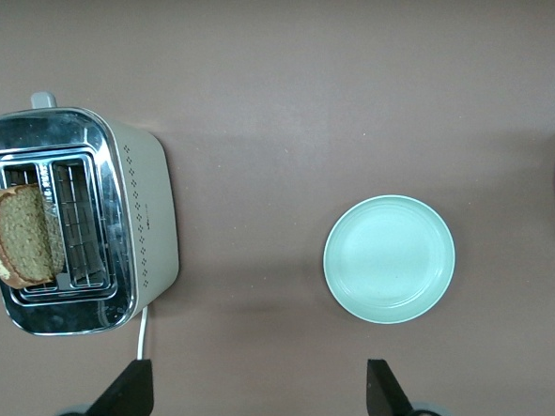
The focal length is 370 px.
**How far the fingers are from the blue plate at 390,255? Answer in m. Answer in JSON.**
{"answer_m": 0.439}

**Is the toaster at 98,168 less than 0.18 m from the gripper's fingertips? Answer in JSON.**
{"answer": false}

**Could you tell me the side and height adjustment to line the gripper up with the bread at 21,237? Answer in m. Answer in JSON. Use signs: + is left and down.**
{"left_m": 0.257, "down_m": -0.036}

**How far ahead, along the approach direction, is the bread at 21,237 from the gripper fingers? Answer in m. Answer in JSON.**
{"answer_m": 0.206}

